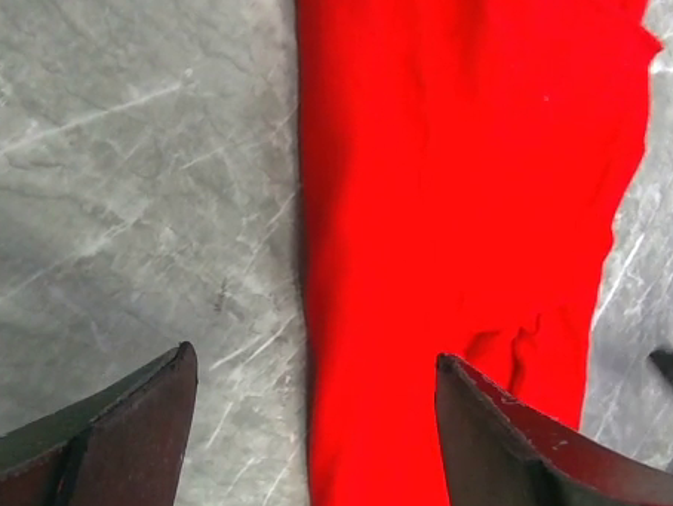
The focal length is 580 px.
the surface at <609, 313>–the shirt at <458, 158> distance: 26.2 centimetres.
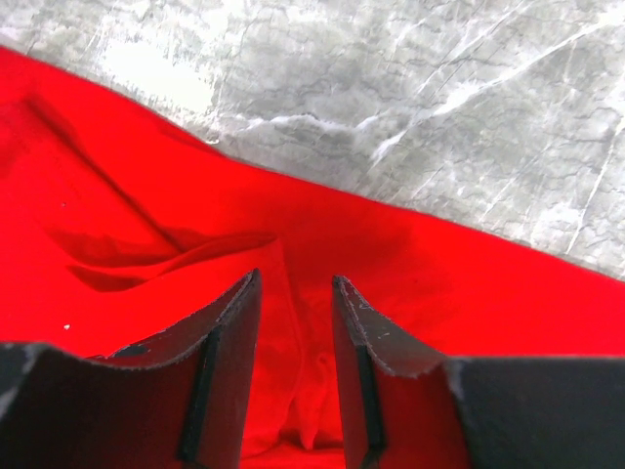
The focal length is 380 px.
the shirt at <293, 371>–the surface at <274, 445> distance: 5.3 centimetres.
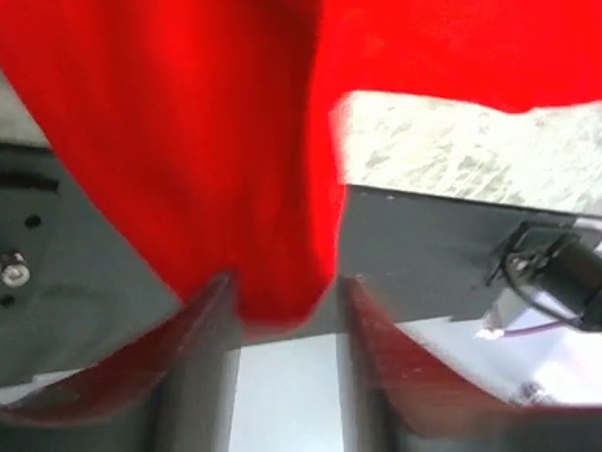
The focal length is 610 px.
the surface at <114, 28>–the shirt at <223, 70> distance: 3.6 centimetres.
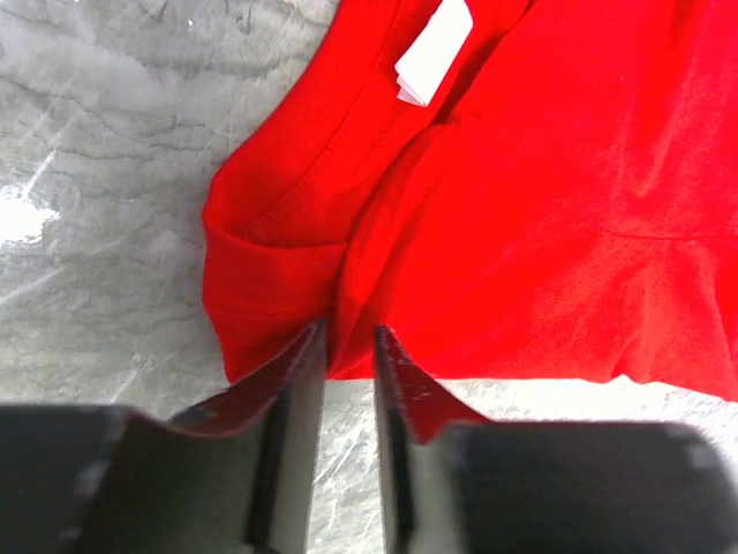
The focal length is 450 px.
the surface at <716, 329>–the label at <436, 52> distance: 26.2 centimetres.
